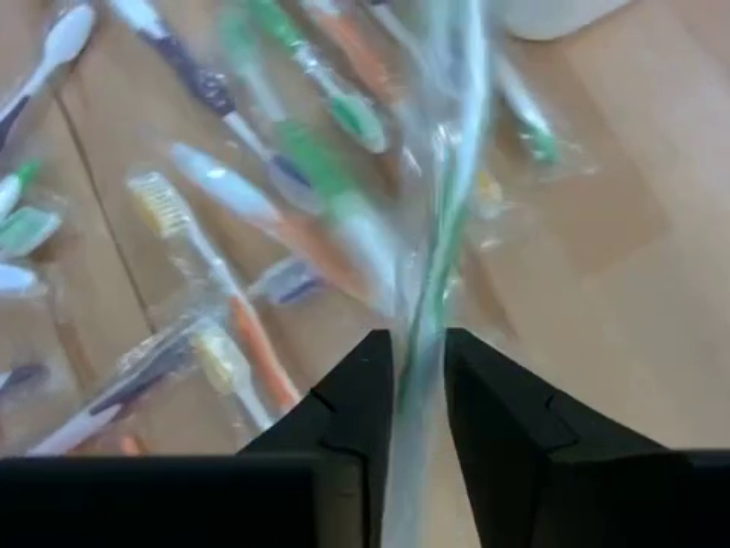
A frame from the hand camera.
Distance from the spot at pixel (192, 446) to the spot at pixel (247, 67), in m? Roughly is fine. 0.17
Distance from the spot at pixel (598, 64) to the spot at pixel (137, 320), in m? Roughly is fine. 0.23
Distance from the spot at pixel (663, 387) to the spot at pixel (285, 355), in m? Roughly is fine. 0.15
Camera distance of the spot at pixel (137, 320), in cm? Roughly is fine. 23
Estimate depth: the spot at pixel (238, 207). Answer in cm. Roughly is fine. 22
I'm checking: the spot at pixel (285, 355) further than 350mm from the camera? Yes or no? No.
